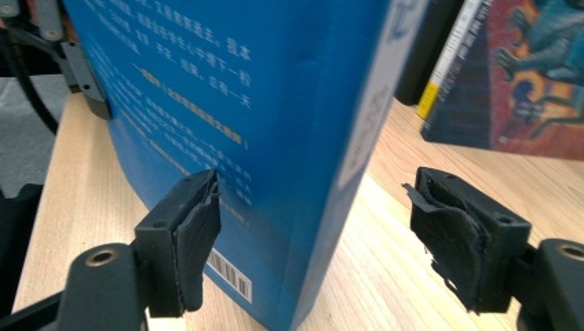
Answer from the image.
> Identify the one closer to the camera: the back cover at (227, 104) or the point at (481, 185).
The back cover at (227, 104)
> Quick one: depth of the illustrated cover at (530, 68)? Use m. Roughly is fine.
0.24 m
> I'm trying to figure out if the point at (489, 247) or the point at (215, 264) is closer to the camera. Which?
The point at (489, 247)
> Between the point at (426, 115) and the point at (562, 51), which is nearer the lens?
The point at (562, 51)
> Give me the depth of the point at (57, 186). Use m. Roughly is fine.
0.22 m
